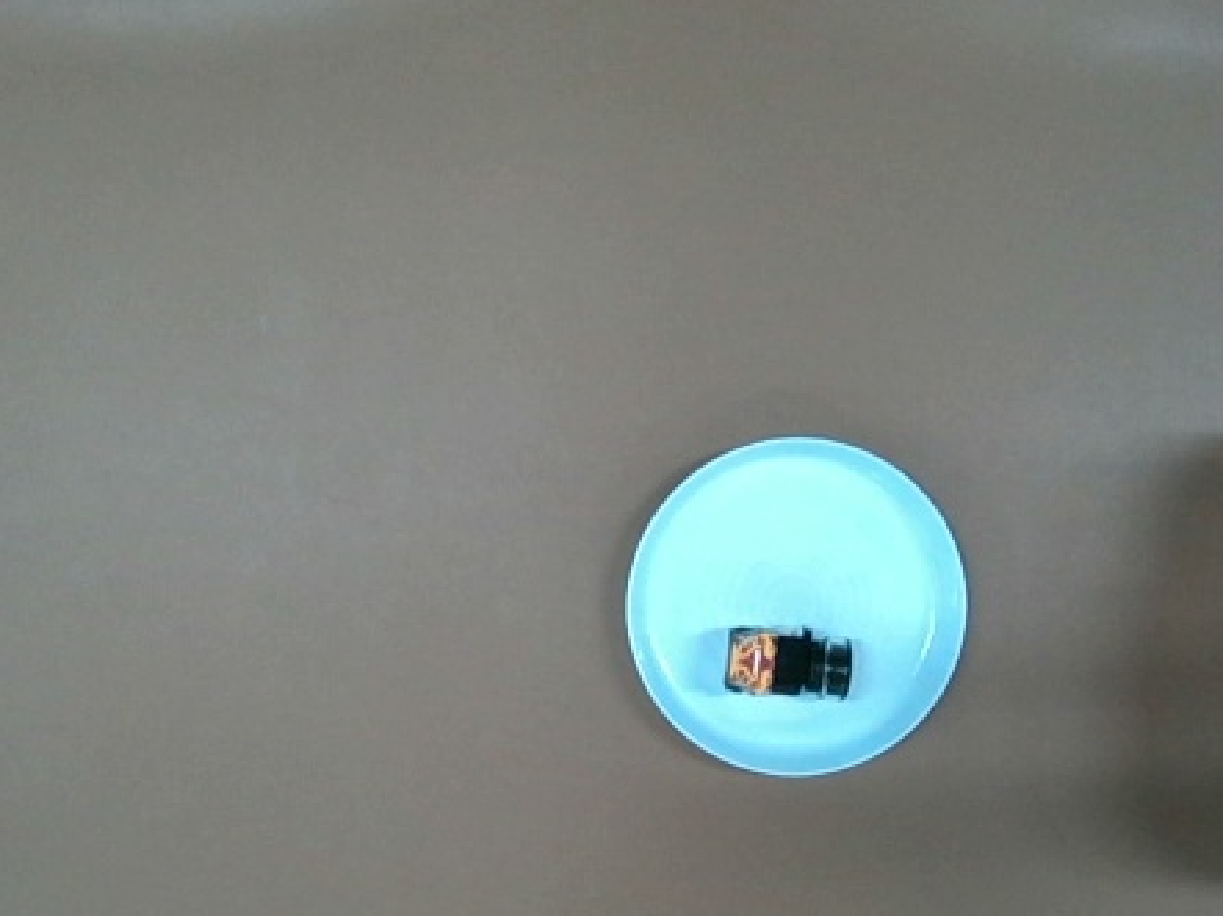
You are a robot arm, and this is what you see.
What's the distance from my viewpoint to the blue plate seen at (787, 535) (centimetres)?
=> 59.7 cm
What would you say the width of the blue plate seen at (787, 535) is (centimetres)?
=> 18.5 cm
